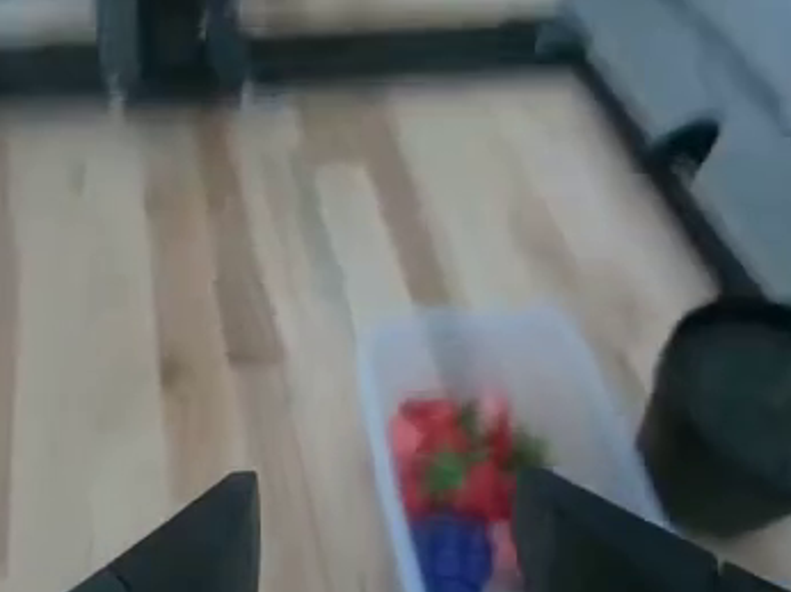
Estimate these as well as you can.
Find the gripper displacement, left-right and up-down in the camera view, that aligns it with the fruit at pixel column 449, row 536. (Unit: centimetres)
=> Right by 5.2 centimetres, then down by 14.6 centimetres
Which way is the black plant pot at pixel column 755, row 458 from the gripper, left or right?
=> Right
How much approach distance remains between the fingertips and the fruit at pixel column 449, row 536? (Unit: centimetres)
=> About 21.4 centimetres
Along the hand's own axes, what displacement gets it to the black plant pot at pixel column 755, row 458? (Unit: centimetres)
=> Right by 20.3 centimetres, then down by 11.1 centimetres, then forward by 22.8 centimetres
